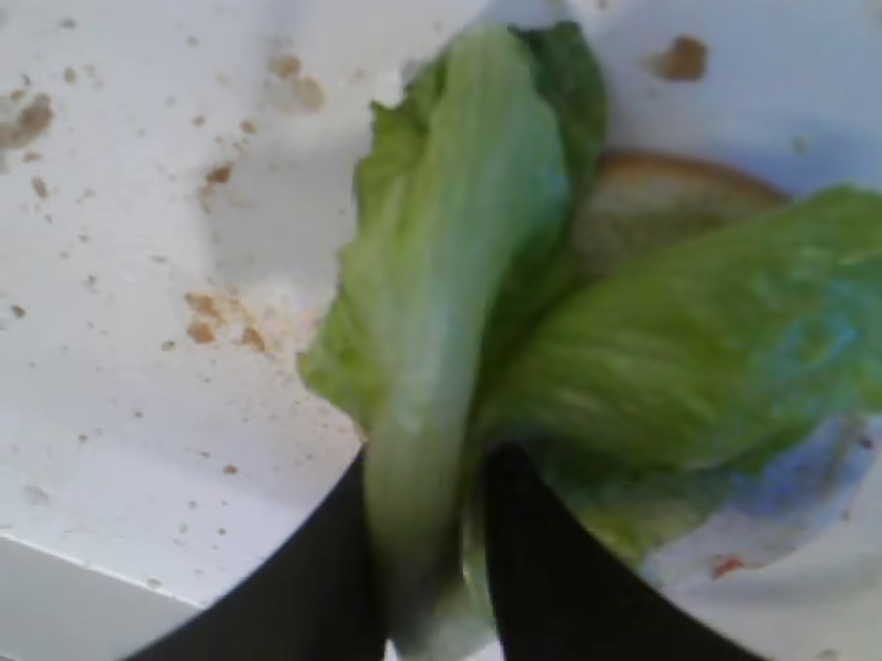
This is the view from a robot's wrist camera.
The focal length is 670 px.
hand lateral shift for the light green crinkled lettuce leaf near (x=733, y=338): 4 cm to the right.
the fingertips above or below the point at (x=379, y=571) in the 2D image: Above.
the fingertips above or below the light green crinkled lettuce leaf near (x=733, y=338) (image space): Below.
